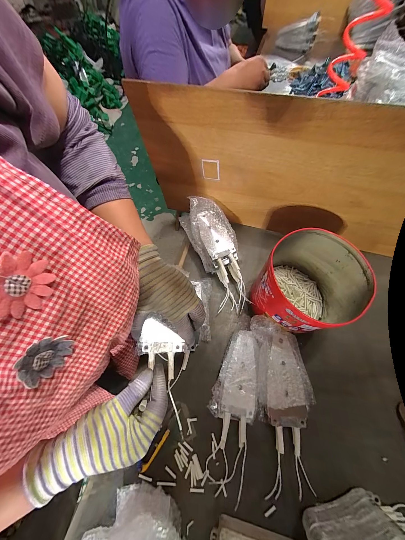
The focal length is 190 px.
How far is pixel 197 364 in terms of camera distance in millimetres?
383

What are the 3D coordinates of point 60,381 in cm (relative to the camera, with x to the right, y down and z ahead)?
(-11.3, 8.9, 15.4)

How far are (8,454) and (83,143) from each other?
12.45 inches

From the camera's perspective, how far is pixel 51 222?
0.130m

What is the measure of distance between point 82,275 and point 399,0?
1.501m

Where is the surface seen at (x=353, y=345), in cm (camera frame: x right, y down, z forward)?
(29.2, 14.7, 37.3)

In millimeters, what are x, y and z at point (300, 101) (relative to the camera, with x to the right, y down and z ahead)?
(128, -219, 251)

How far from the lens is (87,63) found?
1.883m

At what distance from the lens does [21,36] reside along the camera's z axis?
0.158m

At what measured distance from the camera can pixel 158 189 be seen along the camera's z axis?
5.364ft

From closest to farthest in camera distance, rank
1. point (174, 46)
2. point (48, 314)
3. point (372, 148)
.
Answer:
1. point (48, 314)
2. point (372, 148)
3. point (174, 46)

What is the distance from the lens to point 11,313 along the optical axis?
4.66 inches

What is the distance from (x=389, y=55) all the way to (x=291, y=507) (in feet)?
2.633

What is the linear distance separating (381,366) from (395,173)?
33.6 centimetres

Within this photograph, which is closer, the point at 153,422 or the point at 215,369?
the point at 153,422

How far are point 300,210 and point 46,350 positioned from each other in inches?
18.10

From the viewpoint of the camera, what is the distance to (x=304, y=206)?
1.314ft

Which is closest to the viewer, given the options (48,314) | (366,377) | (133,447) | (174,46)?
(48,314)

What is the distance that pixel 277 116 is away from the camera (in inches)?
10.75

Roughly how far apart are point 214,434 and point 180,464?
7.0cm

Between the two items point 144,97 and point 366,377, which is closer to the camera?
point 144,97

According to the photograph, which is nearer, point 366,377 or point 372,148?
point 372,148

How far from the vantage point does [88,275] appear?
153mm
